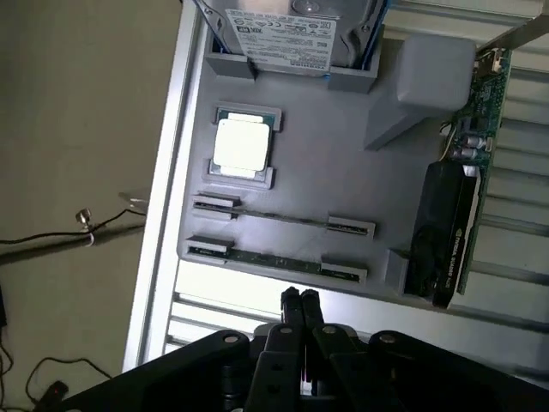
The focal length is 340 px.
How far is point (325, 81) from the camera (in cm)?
27.5
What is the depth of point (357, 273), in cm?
25.7
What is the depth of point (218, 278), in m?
0.295
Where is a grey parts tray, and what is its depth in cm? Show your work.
Location: (327, 178)
Edge pixels: (287, 279), (327, 80)
Apparent span = sqrt((327 - 287)^2 + (279 - 80)^2) = 203 px
Real span: about 16.8 cm
Distance from the camera = focal length * real span / apparent span = 340 * 16.8 / 203 = 28.1 cm
